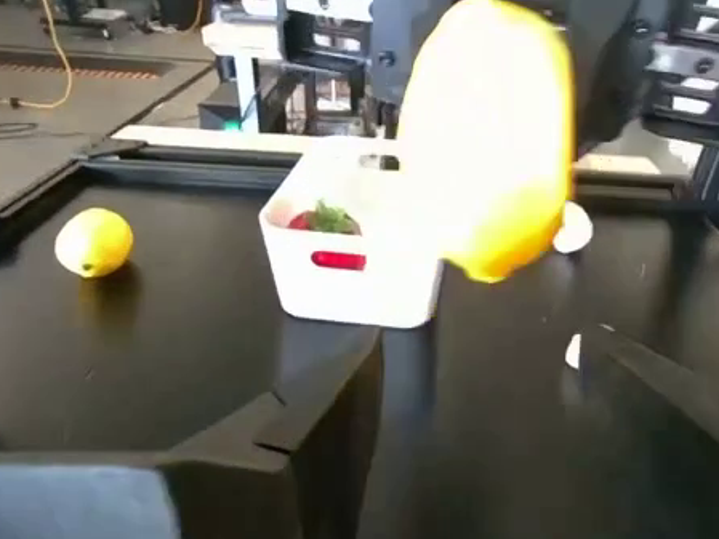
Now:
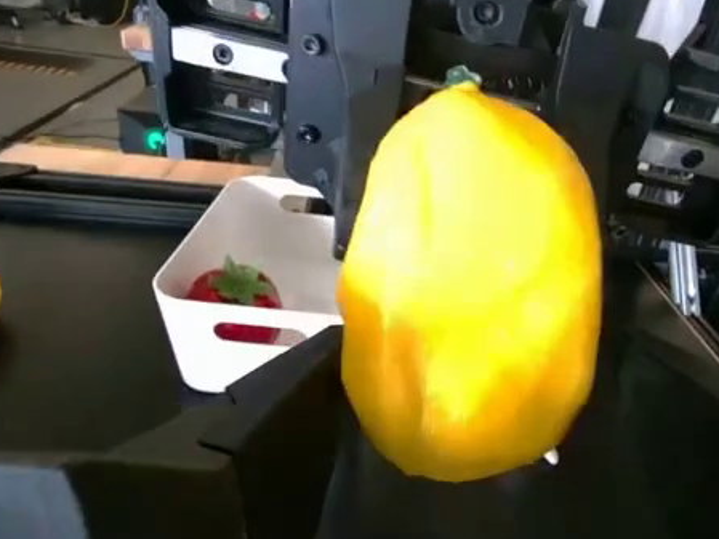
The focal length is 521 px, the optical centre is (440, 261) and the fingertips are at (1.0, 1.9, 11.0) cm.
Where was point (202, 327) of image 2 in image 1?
[302, 255]
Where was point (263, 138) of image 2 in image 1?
[353, 69]
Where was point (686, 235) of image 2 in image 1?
[713, 138]
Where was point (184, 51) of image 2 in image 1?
[295, 3]
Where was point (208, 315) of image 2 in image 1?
[307, 244]
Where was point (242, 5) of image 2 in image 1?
out of view
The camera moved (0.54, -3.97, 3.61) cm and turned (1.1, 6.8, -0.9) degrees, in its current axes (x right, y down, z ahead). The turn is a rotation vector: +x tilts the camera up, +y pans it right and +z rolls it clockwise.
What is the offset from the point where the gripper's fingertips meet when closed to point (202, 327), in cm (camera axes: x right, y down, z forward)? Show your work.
Same point in image 1: (302, 255)
Lens distortion: small
With the camera's turn undone = (302, 255) rotated by (-1.1, -6.8, 0.9) degrees = (233, 262)
Disparity in y = 262 - 327 = -65 px
Pixels from centre = 262 - 261 = 1 px
Depth = (focal length · move down - pixels from centre · move ahead) / disparity = (521 · (-3.97) - 1 · 3.61) / (-65) = (-2068.37 - 3.61) / (-65) = -2071.98 / (-65) = 31.9 cm
Right of the camera = (x - centre x) · depth / focal length = (202 - 440) · 31.9 / 521 = -14.6 cm
Down from the camera = (y - centre y) · depth / focal length = (327 - 261) · 31.9 / 521 = 4.0 cm
From the fingertips = (right, down, depth) - fingertips = (-14.6, 4.0, 31.9) - (1.0, 1.9, 11.0) = (-15.6, 2.1, 20.9) cm
Between the fingers? no
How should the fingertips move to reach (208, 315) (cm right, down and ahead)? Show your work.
Same point in image 1: (307, 244)
Lens distortion: small
With the camera's turn undone = (307, 244) rotated by (-1.1, -6.8, 0.9) degrees = (239, 251)
Disparity in y = 251 - 315 = -64 px
Pixels from centre = 251 - 261 = -10 px
Depth = (focal length · move down - pixels from centre · move ahead) / disparity = (521 · (-3.97) - (-10) · 3.61) / (-64) = (-2068.37 - (-36.1)) / (-64) = -2032.27 / (-64) = 31.8 cm
Right of the camera = (x - centre x) · depth / focal length = (208 - 440) · 31.8 / 521 = -14.2 cm
Down from the camera = (y - centre y) · depth / focal length = (315 - 261) · 31.8 / 521 = 3.3 cm
From the fingertips = (right, down, depth) - fingertips = (-14.2, 3.3, 31.8) - (1.0, 1.9, 11.0) = (-15.2, 1.4, 20.8) cm
Between the fingers? no
